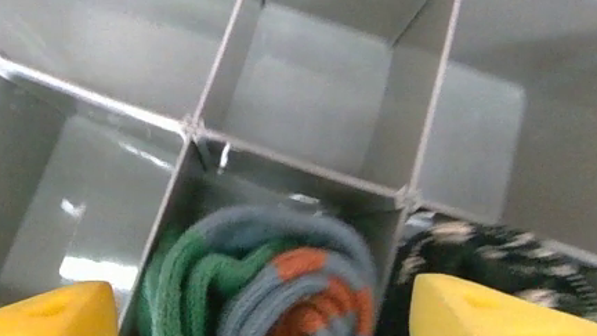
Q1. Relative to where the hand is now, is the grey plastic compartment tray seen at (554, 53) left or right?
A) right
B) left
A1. A)

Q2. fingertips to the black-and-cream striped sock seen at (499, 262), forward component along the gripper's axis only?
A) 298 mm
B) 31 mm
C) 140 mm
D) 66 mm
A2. B)

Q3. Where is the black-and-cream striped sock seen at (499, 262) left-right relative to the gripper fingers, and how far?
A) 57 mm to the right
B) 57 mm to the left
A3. A)

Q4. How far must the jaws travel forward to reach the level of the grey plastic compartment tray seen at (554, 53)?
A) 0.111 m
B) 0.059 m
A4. A)

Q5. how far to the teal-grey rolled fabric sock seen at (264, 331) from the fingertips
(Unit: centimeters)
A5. 1.7 cm

